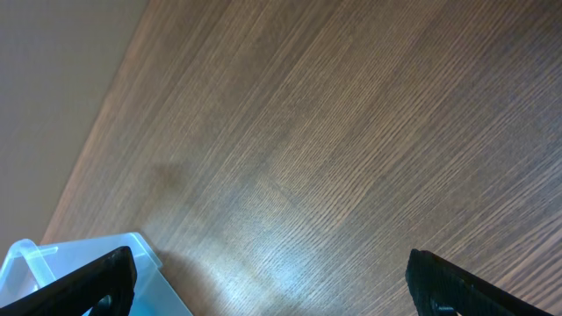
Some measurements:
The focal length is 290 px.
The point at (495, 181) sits 23 cm from the camera.
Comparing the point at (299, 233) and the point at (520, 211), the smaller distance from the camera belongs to the point at (520, 211).
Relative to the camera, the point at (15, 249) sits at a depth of 29 cm.
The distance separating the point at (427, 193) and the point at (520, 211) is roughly 7 cm.
